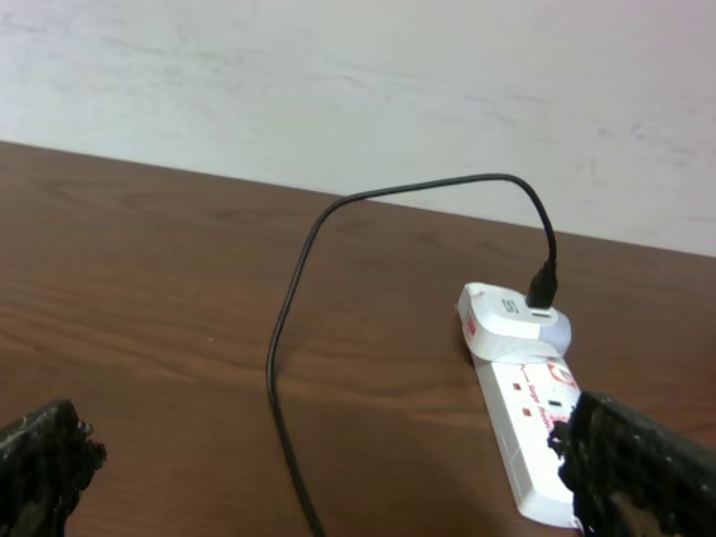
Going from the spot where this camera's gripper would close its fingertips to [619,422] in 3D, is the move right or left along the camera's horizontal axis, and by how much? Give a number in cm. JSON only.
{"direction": "right", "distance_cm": 5.2}

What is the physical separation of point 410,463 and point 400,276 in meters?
0.213

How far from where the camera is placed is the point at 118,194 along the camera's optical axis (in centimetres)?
51.9

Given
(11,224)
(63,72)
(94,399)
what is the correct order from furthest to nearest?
(63,72) → (11,224) → (94,399)

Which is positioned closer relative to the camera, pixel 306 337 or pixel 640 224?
pixel 306 337

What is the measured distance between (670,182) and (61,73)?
0.743 meters

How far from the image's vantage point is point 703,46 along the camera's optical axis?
54.0 cm

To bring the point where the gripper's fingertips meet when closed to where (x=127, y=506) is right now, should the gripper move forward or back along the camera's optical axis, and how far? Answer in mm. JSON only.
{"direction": "forward", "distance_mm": 143}

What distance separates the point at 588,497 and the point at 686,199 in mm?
660

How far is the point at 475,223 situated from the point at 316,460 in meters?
0.416

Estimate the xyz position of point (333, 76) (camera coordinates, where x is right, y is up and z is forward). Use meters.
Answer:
(-0.029, 0.219, 0.549)

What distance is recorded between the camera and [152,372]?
315mm

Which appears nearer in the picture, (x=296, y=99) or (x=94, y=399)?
(x=94, y=399)

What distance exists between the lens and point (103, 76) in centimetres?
54.3

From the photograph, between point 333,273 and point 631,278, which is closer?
point 333,273

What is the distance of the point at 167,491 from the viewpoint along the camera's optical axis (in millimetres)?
248

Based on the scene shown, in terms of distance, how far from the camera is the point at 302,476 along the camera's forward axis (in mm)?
273

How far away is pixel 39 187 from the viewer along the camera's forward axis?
50.0 centimetres

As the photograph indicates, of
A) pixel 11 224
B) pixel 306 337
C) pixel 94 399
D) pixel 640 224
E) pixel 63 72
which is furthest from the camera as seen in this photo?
pixel 640 224

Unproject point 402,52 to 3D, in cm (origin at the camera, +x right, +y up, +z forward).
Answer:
(4.8, 23.8, 53.8)

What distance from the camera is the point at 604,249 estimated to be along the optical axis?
0.625 meters

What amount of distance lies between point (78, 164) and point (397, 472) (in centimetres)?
52.1

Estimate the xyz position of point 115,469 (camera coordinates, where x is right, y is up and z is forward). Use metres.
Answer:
(-0.132, -0.109, 0.252)

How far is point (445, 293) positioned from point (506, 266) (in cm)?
10.7

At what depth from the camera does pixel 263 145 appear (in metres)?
0.589

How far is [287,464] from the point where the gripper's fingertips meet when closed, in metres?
0.203

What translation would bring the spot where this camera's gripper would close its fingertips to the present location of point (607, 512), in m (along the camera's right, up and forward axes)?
(0.051, -0.007, -0.009)
